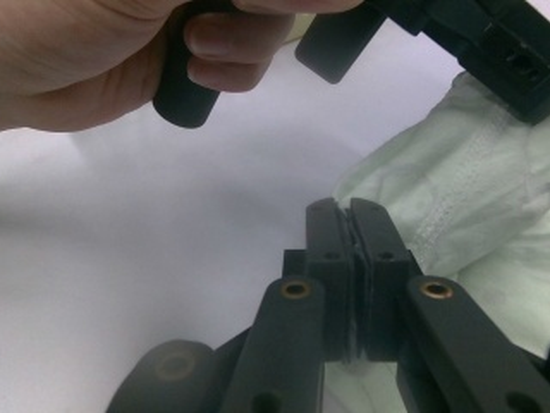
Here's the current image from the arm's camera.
- what is distance of the surface at 380,133 to the camera
Reply in plain English.
- Looks like 22.0 centimeters.
- Tell me the distance between the camera and the surface at 476,67. Reply in plain English.
- It's about 9.4 centimeters away.
- Give me the depth of the surface at 91,40. Reply in plain English.
- Its depth is about 10.7 centimeters.
- how far is it the surface at 451,320 to the surface at 91,40
Reply in plain English.
- The distance is about 11.3 centimeters.
- Judge whether the surface at 451,320 lies more than 10 centimeters away from the camera.
- no
- How much distance lies between the surface at 289,73 and the surface at 433,47, point to point? Reply in plain English.
- The distance is about 11.1 centimeters.
- Distance of the surface at 289,73 from the lens? Reply in plain English.
- Maybe 27.9 centimeters.
